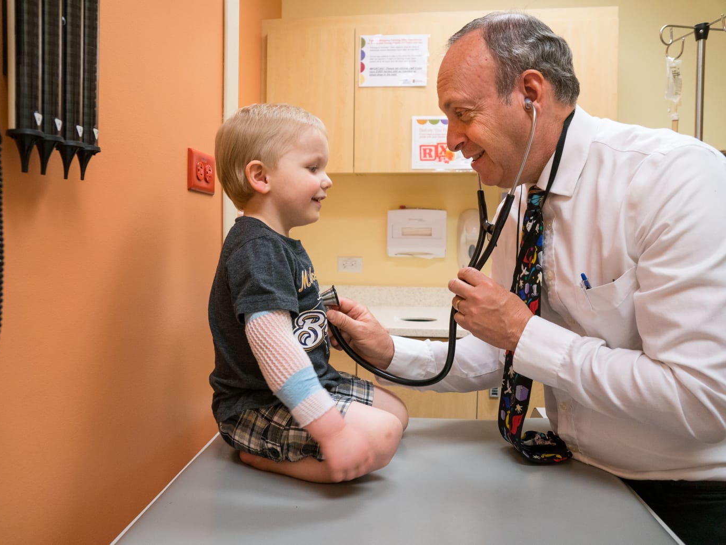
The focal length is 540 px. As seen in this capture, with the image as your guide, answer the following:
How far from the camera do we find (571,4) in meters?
2.78

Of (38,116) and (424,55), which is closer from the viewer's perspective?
(38,116)

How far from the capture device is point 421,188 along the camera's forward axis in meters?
2.84

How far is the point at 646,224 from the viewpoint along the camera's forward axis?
93 cm

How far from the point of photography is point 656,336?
877 mm

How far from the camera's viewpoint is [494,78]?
3.46 ft

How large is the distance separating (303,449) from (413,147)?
5.94 feet

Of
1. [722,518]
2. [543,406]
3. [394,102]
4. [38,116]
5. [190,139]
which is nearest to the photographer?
[38,116]

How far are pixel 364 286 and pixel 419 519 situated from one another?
2.06m

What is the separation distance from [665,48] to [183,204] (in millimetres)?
2628

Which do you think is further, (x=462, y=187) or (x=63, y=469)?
(x=462, y=187)

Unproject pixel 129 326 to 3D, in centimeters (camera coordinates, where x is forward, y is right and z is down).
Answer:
(111, -48, 11)

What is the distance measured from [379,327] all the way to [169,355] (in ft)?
1.66

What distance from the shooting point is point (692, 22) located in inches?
108

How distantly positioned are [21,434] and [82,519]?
0.25 m

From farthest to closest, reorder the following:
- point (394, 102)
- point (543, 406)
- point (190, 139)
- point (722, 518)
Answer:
point (394, 102) > point (543, 406) > point (190, 139) > point (722, 518)

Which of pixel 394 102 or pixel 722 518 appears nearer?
pixel 722 518

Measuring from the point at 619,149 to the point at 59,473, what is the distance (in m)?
1.16

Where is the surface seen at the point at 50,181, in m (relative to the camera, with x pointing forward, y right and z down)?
(0.86, -0.50, -0.14)

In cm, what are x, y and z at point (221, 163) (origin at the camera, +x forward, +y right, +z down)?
(115, -30, -23)

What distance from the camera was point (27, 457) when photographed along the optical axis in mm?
837

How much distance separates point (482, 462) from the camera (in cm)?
103

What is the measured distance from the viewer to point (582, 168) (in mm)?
1051
